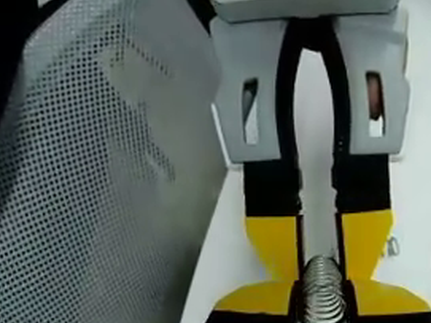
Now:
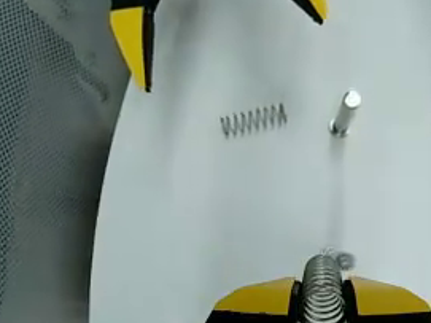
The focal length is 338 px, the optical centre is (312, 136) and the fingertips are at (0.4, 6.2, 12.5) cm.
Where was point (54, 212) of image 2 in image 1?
[123, 302]
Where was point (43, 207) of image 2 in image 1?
[112, 297]
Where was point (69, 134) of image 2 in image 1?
[145, 225]
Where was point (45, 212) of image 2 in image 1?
[113, 302]
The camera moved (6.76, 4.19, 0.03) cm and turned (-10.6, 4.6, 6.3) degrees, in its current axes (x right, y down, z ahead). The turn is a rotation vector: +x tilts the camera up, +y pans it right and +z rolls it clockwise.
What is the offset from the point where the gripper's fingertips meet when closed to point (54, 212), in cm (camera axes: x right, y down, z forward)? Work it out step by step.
Match in image 1: (123, 302)
Lens distortion: too large to triangulate
Depth by eye ≈ 21.8 cm
Right of the camera ≈ -21.6 cm
Down from the camera ≈ 6.4 cm
Offset = (right, down, depth) - fingertips = (-21.6, 6.4, 21.8) - (0.4, 6.2, 12.5) = (-22.0, 0.2, 9.3) cm
Would the fingertips close on that exact spot? no
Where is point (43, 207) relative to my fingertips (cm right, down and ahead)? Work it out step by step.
Match in image 1: (112, 297)
Lens distortion: too large to triangulate
Depth by eye ≈ 20.8 cm
Right of the camera ≈ -22.1 cm
Down from the camera ≈ 5.9 cm
Offset = (right, down, depth) - fingertips = (-22.1, 5.9, 20.8) - (0.4, 6.2, 12.5) = (-22.5, -0.3, 8.3) cm
Would the fingertips close on that exact spot? no
